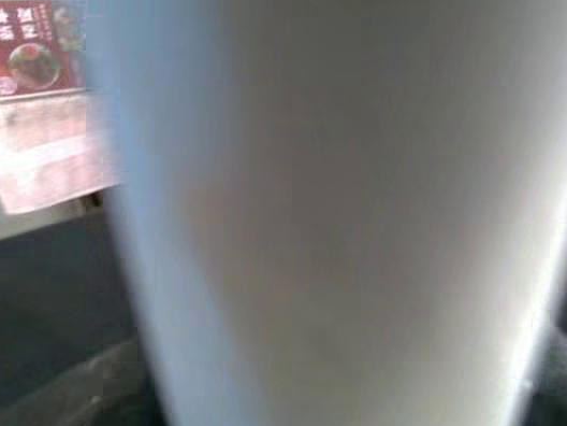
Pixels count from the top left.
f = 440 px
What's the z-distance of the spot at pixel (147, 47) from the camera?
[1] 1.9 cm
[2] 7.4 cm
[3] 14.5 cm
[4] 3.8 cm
[4]
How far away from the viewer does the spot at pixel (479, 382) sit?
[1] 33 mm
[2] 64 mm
[2]
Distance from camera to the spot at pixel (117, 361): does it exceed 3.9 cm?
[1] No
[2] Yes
[2]
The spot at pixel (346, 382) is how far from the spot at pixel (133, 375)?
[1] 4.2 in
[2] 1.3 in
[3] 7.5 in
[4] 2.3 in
[2]
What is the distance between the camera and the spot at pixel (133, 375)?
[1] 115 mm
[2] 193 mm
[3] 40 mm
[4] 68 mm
[4]
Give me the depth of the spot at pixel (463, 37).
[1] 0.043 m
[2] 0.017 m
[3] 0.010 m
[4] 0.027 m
[1]
